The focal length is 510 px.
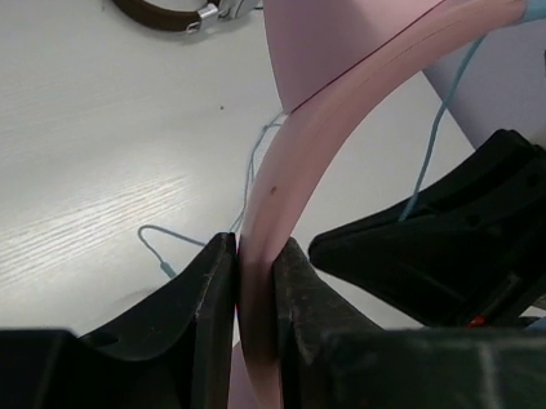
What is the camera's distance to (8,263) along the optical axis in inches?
16.78

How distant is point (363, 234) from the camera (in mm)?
256

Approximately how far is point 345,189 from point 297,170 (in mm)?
519

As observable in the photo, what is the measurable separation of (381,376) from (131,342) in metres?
0.05

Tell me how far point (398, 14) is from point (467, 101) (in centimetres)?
73.0

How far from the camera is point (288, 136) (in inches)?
4.65

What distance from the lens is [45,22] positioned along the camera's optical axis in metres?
0.53

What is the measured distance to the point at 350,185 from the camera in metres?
0.64

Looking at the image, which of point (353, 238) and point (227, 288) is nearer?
point (227, 288)

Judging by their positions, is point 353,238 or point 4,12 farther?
point 4,12

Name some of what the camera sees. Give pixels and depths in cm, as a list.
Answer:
- pink headband (374, 53): 10.9 cm
- cat ear (329, 1): 11.3 cm

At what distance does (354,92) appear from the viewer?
4.36 inches

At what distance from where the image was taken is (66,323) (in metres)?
0.43

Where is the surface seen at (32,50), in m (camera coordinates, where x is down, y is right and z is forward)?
(-0.158, -0.247, 0.511)

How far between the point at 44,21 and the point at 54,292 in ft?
0.96

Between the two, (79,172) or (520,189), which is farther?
(79,172)

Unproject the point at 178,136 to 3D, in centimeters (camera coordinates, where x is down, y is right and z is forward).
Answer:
(-7.5, -10.3, 55.2)

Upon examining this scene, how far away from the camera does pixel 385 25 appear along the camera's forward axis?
0.357 feet
